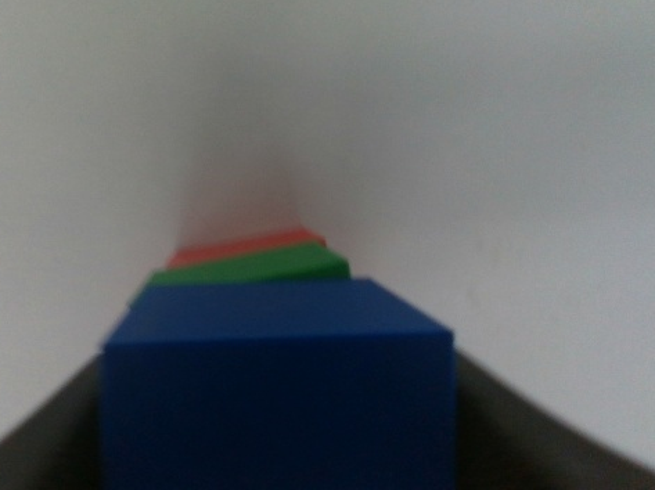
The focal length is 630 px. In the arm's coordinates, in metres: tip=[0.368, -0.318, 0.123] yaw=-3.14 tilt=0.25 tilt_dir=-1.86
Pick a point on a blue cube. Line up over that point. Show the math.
Blue cube: at (277, 381)
Spot straight below the gripper: (265, 404)
Gap right in the picture ≈ 0.000 m
Gap up in the picture ≈ 0.012 m
Picture right, in the arm's axes = (cos(yaw), sin(yaw)) = (cos(-3.14), sin(-3.14)) = (-1.000, -0.002)
Picture up, in the arm's axes = (-sin(yaw), cos(yaw)) = (0.002, -1.000)
Move = gap right * picture right + gap up * picture up = 0.000 * (-1.000, -0.002) + 0.012 * (0.002, -1.000) = (0.000, -0.012) m
New position = tip + move = (0.368, -0.318) + (0.000, -0.012) = (0.368, -0.330) m
Distance to move = sqrt(0.000^2 + (-0.012)^2) = 0.012 m
Lined up to begin with (within 0.02 m)? 0.012 < 0.02, so yes
